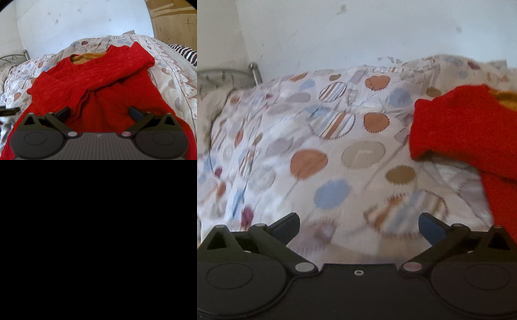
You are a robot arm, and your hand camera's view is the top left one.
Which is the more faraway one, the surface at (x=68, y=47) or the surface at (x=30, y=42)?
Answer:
the surface at (x=30, y=42)
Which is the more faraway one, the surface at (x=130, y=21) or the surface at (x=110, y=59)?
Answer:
the surface at (x=130, y=21)
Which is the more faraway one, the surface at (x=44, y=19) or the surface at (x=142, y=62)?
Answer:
the surface at (x=44, y=19)
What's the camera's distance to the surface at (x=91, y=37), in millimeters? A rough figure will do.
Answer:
approx. 1204mm
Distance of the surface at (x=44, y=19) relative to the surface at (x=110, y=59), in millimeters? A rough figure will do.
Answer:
approx. 1631mm
